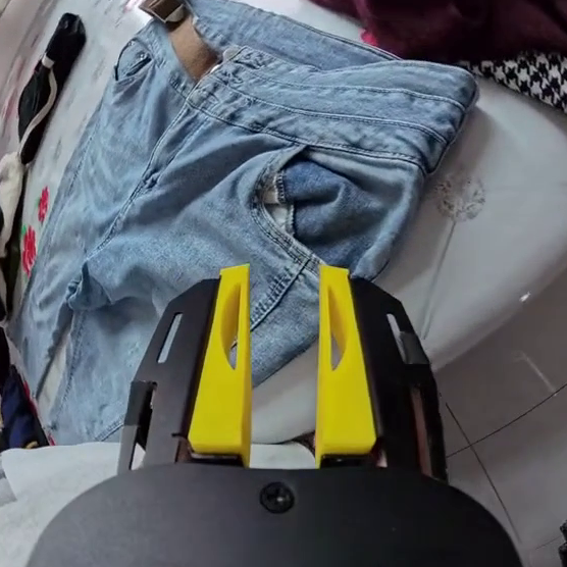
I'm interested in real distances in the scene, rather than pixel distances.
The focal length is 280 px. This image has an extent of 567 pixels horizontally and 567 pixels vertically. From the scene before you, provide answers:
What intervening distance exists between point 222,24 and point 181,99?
12.2 cm

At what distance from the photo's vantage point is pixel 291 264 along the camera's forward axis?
0.237 m

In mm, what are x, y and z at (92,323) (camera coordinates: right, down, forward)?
(-354, 77, 455)

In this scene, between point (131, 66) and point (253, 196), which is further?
point (131, 66)

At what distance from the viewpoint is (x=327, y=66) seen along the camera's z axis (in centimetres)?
23.6

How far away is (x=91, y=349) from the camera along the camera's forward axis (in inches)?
18.43

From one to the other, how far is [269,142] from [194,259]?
0.139m

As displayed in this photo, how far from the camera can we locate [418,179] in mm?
186

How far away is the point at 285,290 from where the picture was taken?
0.798 feet

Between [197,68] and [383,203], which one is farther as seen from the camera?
[197,68]

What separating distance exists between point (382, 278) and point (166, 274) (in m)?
0.223

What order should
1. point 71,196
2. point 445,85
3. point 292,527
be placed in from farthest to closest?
point 71,196 > point 445,85 > point 292,527

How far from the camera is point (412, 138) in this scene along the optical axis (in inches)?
7.22

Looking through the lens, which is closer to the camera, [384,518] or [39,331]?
[384,518]

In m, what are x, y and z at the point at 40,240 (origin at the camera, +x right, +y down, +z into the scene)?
(-0.663, -0.115, 0.601)

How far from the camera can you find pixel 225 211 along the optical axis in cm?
25.7

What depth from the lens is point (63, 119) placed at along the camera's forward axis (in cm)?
55.9

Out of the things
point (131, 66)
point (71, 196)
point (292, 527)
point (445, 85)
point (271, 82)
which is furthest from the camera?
point (71, 196)

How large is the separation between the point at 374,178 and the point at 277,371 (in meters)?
0.200

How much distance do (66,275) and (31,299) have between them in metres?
0.376

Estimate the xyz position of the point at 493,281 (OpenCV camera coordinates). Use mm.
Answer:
(177, 0, 205)

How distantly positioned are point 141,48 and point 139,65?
0.046m

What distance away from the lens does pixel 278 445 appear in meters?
0.304
